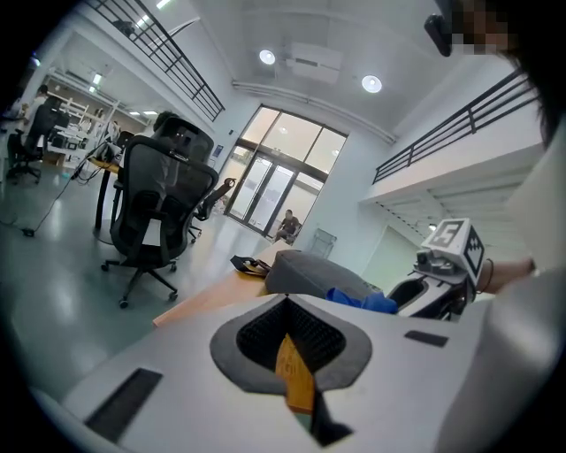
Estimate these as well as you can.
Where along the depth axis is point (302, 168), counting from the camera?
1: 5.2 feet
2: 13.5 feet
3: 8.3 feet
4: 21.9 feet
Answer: 2: 13.5 feet
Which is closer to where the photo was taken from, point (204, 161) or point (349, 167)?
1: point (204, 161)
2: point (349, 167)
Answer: 1: point (204, 161)
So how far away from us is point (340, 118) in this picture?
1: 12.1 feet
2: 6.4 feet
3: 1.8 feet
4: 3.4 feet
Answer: 1: 12.1 feet
